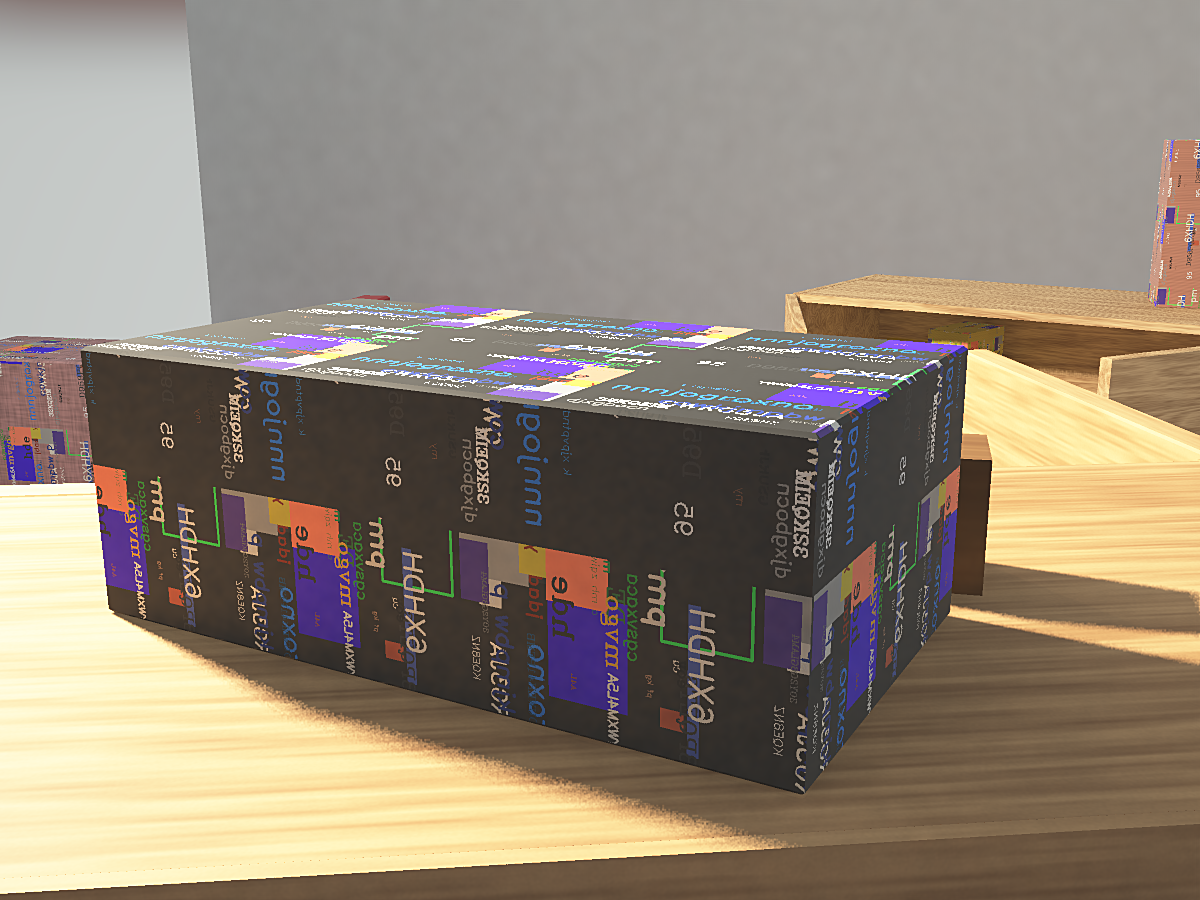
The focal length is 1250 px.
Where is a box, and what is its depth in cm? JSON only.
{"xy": [545, 513], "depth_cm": 22.1}
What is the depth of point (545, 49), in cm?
451.8
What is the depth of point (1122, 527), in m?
0.347
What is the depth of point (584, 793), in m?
0.210
